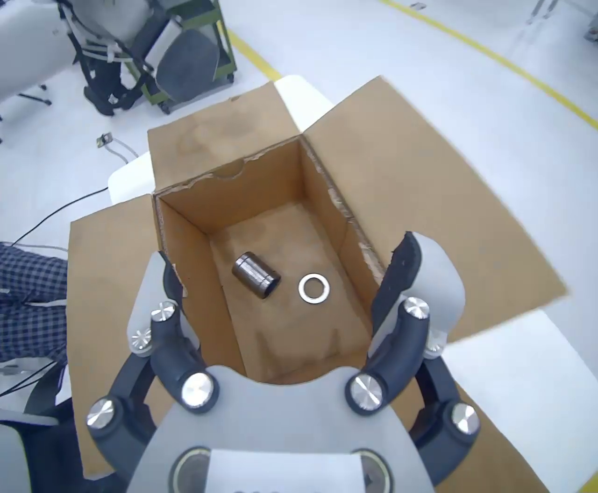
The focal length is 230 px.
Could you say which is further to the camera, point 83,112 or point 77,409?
point 83,112

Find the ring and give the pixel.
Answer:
(315, 287)

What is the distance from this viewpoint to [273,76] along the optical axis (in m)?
1.61

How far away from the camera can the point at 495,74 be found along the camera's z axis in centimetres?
144.5

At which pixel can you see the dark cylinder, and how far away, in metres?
(255, 274), 0.356 metres

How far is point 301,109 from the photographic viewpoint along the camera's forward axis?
55.6 cm

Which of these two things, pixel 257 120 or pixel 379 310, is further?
pixel 257 120

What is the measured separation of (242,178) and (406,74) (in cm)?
186.5

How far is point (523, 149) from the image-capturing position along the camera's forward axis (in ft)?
3.90

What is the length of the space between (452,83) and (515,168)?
77.0cm

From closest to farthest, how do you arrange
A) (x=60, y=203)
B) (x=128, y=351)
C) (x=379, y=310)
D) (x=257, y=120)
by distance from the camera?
(x=379, y=310)
(x=128, y=351)
(x=257, y=120)
(x=60, y=203)

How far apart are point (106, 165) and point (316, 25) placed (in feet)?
6.70

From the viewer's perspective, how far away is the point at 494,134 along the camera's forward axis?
1.25 meters

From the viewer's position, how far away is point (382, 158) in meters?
0.25

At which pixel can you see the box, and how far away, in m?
[186,220], 0.371 m

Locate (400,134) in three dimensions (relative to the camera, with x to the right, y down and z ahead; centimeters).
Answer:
(12.4, -11.4, 24.1)

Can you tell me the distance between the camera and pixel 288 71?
1633 millimetres

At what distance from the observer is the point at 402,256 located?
93mm

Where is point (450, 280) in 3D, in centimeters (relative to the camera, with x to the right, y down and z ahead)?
(5.8, 1.6, 7.7)

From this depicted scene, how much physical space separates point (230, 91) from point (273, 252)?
1605mm
